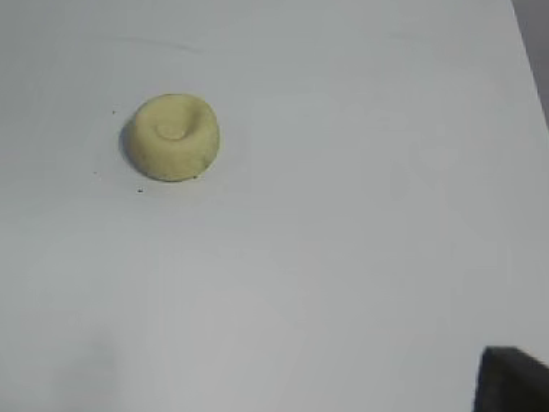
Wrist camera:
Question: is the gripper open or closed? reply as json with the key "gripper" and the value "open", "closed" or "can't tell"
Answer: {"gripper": "can't tell"}

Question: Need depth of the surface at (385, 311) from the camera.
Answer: 446 millimetres

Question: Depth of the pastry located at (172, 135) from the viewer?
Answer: 482 millimetres

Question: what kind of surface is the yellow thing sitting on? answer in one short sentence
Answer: it's sitting on a plain, smooth white surface.

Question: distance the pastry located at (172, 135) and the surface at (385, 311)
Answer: 175 millimetres

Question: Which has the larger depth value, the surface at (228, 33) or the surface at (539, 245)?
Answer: The surface at (228, 33)

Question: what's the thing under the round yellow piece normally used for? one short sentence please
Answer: it's normally used for putting things on.

